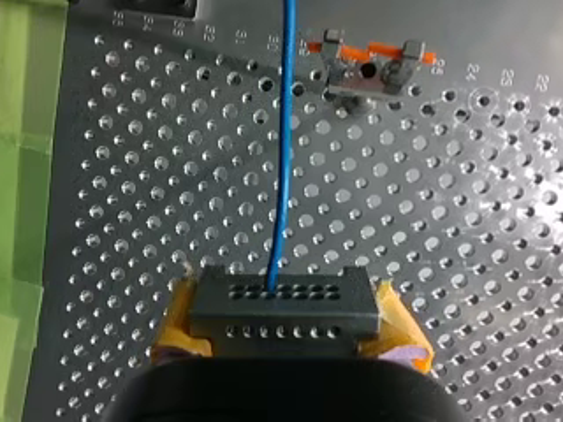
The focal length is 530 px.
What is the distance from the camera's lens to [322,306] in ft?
0.381

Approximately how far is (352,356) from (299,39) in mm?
249

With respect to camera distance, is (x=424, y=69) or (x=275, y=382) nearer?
(x=275, y=382)

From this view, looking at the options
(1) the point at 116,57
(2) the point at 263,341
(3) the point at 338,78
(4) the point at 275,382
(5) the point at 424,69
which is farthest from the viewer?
(1) the point at 116,57

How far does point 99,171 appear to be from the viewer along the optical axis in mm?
352

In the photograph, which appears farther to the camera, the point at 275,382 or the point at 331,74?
the point at 331,74

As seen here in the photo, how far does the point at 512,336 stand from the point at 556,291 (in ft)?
0.126

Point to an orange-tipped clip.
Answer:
(368,71)

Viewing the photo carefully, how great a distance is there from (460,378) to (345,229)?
12.1 cm

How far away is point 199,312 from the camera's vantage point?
0.377 ft

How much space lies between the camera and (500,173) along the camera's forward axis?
1.062 feet

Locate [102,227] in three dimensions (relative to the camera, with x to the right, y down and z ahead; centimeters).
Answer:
(-12.0, 1.1, 35.6)

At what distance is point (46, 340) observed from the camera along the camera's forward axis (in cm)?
37.2

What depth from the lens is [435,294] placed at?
1.107 feet

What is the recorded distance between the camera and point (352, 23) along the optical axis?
1.056ft

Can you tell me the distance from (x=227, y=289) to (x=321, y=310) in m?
0.023

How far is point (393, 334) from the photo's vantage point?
0.116 m

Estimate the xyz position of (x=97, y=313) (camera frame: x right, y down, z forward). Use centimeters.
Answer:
(-12.8, 7.2, 36.6)
